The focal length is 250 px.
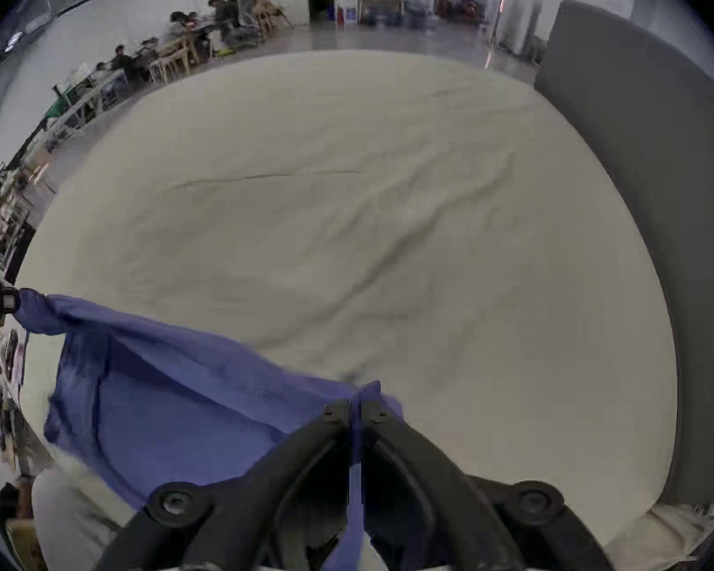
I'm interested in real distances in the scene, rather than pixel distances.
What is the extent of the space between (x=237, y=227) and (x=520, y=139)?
1.953 feet

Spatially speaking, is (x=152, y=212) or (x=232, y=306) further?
(x=152, y=212)

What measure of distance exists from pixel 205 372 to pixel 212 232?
192 millimetres

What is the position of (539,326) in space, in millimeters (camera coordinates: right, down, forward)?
(225, 48, 251)

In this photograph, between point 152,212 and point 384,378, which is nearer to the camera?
point 384,378

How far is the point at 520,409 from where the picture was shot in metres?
0.212

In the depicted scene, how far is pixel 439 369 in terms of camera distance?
0.235 m

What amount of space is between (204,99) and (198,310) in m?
0.726

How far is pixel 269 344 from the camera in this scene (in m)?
0.246

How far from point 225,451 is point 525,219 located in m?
0.485

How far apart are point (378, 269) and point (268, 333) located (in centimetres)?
14.0

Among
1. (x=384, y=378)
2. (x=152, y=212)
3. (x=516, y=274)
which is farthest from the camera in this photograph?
(x=152, y=212)

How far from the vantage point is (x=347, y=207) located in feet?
1.048

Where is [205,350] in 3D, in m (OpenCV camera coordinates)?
(-0.165, 0.070, 0.234)

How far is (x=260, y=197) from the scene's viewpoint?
0.331 meters

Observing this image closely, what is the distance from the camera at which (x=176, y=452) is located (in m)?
0.189

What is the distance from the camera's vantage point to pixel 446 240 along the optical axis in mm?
299

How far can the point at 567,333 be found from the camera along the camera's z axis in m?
0.246

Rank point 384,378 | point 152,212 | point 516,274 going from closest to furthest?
point 384,378 < point 516,274 < point 152,212

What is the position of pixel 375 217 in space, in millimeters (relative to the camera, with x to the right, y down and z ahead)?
(24, -88, 312)

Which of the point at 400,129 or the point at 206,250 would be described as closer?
the point at 206,250

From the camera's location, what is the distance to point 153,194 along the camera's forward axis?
35.2 cm

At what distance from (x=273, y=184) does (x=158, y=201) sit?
0.234 meters
